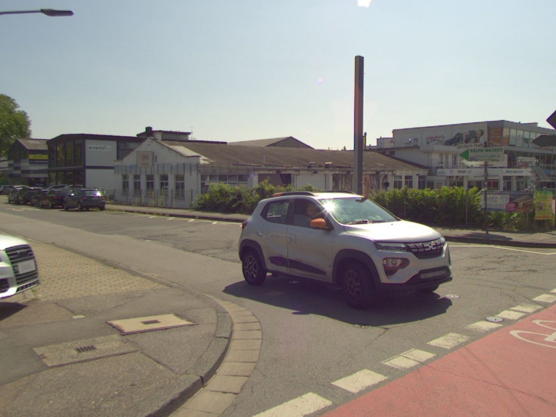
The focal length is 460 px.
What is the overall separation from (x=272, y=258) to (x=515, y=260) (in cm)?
504

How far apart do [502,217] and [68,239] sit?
13105mm

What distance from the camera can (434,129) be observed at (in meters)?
74.8

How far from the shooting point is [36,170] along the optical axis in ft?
262

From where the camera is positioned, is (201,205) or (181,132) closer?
(201,205)

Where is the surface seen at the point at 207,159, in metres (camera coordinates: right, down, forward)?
(-5.66, -3.77, 37.28)

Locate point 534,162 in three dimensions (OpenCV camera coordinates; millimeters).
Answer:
(35909, -6223, 63693)

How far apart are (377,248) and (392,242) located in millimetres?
205

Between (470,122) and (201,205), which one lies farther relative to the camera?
(470,122)

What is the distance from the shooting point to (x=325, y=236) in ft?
21.2

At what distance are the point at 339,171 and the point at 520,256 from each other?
89.5ft

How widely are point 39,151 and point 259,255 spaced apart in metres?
83.5

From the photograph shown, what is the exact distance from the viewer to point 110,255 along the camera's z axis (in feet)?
36.3

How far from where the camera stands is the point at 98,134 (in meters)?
57.9

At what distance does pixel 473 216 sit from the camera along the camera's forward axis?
14.2 metres

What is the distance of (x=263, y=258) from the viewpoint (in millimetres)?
7550

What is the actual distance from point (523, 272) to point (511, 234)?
4.44 m

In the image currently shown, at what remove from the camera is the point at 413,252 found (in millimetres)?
5631

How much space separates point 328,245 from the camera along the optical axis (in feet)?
20.8

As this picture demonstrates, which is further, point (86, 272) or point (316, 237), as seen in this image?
point (86, 272)

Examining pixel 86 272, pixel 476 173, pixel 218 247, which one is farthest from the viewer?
pixel 476 173

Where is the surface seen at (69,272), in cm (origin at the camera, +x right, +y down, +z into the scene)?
(-368, 107, 828)

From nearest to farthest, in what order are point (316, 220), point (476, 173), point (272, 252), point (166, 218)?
point (316, 220)
point (272, 252)
point (166, 218)
point (476, 173)
